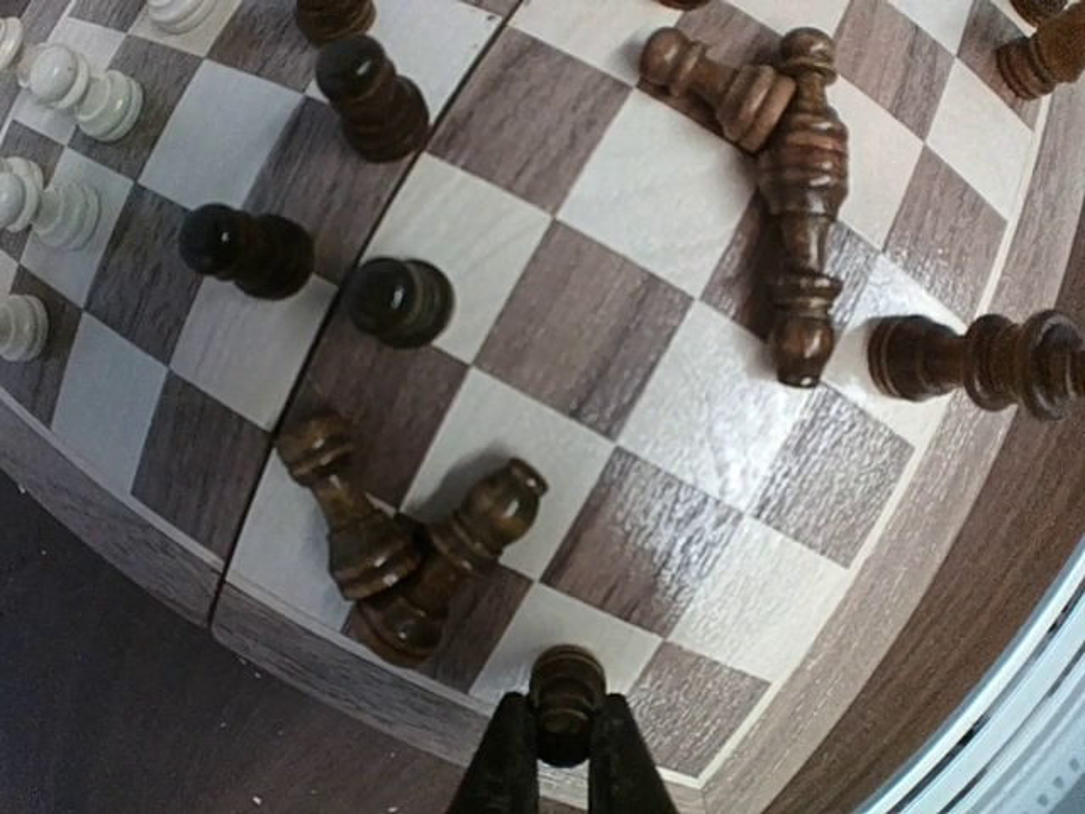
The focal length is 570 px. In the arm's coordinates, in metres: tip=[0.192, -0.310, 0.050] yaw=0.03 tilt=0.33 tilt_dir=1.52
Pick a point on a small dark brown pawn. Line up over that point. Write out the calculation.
Small dark brown pawn: at (567, 682)
Spot straight below the gripper: (564, 720)
Offset right in the image ≈ 0.000 m
Offset up in the image ≈ 0.006 m
Image right, in the arm's axes = (cos(yaw), sin(yaw)) = (cos(0.03), sin(0.03)) = (1.000, 0.030)
Image up, in the arm's axes = (-sin(yaw), cos(yaw)) = (-0.030, 1.000)
Move = offset right · image right + offset up · image up = 0.000 · (1.000, 0.030) + 0.006 · (-0.030, 1.000) = (0.000, 0.006) m
New position = tip + move = (0.192, -0.310) + (0.000, 0.006) = (0.192, -0.304) m
Distance to move = √(0.000² + 0.006²) = 0.006 m
Already lined up (within 0.02 m)? 0.006 < 0.02, so yes
